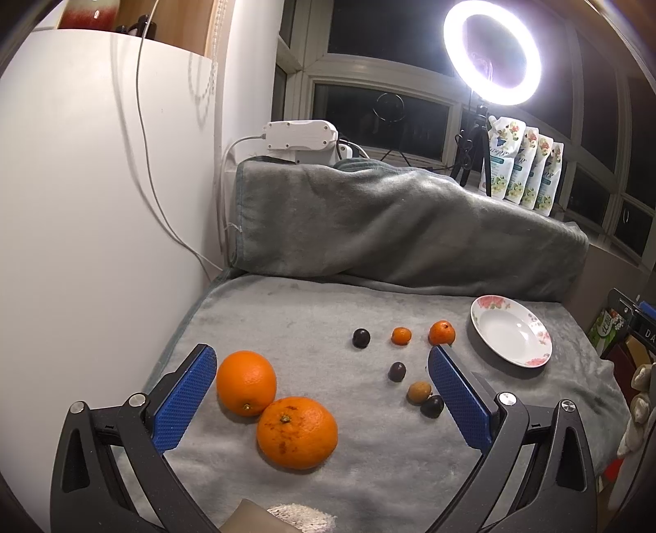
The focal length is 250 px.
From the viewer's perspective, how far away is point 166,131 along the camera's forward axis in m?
0.232

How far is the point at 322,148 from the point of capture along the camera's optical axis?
1.197 ft

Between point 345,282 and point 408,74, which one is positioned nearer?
point 345,282

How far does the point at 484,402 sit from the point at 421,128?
1.254 m

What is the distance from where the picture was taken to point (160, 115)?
0.685ft

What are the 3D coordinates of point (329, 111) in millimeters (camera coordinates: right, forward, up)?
(32, 999, 748)

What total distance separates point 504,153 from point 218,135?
653 millimetres

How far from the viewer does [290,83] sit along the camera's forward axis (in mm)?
847

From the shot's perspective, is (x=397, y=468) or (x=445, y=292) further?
(x=445, y=292)

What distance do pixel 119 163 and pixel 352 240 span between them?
352mm

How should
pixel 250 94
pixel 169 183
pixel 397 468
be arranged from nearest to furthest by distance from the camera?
pixel 397 468
pixel 169 183
pixel 250 94

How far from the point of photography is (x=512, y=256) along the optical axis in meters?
0.409

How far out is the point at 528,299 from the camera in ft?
1.490

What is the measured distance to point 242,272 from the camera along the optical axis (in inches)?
17.59

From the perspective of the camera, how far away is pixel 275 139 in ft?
1.276

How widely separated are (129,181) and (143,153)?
0.037 metres

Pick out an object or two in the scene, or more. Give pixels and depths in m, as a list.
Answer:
- mandarin (442, 332): 0.327 m
- speckled orange (297, 431): 0.178 m
- grey blanket (286, 320): 0.366 m
- small kumquat (401, 335): 0.337 m
- smooth orange (245, 382): 0.213 m
- dark plum (396, 371): 0.283 m

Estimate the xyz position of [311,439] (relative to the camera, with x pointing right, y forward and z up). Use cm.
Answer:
(-0.9, 17.4, -13.8)
